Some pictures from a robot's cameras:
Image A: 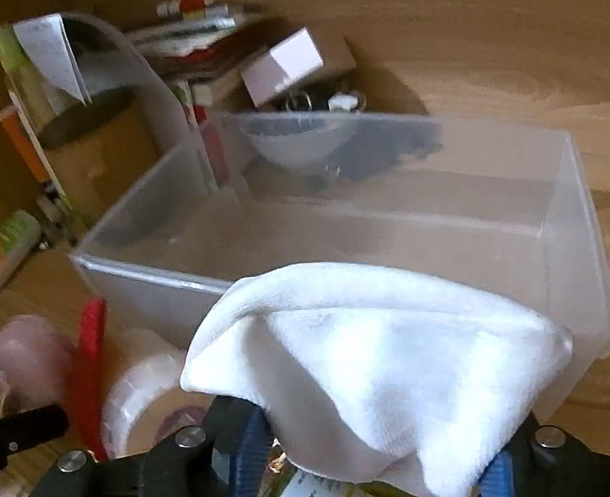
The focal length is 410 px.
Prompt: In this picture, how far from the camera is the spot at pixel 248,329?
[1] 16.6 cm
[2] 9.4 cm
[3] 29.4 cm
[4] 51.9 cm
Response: 2

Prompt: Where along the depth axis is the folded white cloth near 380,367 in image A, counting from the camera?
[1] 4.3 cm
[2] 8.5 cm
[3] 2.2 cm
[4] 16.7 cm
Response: 2

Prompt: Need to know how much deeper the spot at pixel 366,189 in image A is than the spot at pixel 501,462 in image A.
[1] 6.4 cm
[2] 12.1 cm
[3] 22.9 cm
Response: 3

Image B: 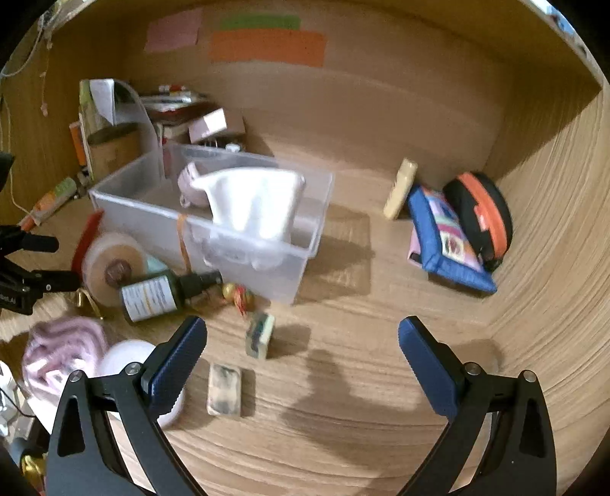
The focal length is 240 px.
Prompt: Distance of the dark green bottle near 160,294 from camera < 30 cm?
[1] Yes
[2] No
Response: 1

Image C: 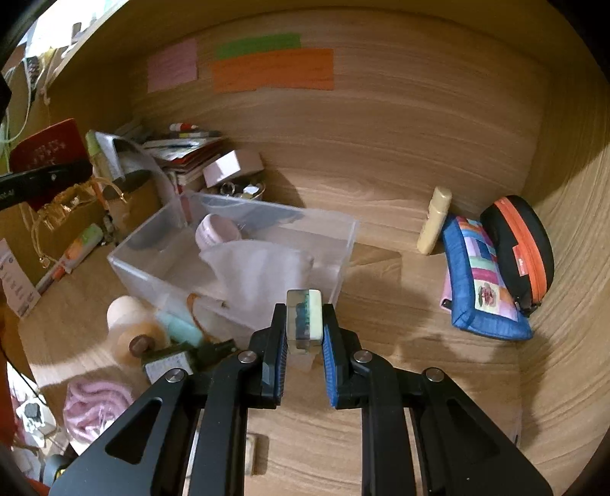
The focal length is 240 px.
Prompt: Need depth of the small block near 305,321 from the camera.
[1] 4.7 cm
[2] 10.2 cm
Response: 2

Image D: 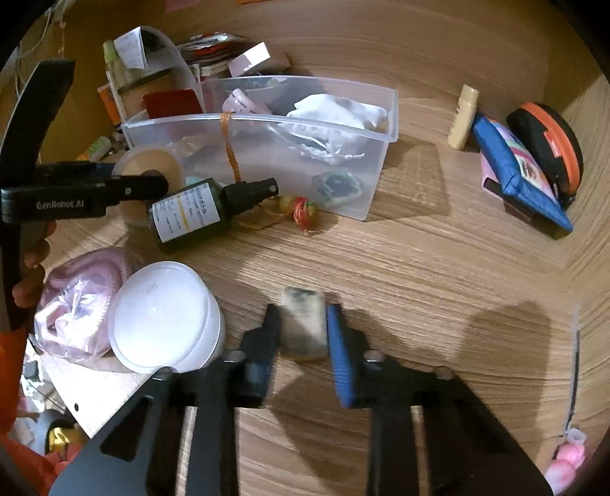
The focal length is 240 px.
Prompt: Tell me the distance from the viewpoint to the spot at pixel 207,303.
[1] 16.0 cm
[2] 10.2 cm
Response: 2

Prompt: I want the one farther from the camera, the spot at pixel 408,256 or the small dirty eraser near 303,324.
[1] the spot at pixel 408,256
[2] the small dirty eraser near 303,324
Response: 1

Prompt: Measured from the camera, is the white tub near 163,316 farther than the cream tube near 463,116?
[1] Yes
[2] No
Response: 2

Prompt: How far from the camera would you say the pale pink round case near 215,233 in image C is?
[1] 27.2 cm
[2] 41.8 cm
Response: 1

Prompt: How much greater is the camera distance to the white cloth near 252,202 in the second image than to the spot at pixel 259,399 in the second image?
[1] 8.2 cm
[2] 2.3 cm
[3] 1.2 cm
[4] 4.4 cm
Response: 4

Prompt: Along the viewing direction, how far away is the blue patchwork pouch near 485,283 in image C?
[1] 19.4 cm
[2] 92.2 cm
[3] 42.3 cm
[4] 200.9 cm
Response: 1

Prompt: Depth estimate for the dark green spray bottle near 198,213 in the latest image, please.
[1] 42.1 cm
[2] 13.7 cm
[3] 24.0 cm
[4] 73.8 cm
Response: 2

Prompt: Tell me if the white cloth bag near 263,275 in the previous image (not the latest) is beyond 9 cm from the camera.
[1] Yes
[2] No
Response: 1

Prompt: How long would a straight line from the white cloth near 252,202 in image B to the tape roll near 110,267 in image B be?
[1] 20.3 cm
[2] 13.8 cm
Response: 2

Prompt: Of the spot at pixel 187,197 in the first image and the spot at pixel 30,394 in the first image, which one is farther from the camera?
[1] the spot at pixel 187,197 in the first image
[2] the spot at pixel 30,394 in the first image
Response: 1

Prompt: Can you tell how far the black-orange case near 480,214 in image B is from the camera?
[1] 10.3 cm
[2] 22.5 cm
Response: 2

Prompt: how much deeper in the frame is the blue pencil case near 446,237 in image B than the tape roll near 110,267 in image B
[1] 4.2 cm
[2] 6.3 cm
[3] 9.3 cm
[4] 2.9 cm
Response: 3

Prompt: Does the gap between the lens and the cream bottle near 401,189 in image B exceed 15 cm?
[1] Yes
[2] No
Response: 1

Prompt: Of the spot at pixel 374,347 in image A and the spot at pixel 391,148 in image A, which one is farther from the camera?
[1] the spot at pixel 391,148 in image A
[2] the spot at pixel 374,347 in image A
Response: 1

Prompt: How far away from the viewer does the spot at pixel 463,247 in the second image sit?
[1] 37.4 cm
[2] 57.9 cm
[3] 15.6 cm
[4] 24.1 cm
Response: 4

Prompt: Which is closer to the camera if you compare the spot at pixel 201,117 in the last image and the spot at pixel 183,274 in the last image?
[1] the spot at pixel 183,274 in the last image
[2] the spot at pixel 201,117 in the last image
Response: 1

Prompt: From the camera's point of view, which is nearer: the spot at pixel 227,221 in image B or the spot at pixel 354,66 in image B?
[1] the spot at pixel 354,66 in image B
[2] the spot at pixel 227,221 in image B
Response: 2

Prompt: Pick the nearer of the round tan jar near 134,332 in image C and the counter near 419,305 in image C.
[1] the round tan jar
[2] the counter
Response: 1

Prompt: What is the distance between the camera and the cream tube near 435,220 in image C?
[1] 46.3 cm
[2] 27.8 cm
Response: 2

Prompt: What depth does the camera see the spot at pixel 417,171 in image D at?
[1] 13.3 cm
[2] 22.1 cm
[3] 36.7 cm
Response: 2

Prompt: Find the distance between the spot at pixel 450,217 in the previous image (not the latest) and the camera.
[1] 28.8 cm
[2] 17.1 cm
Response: 1

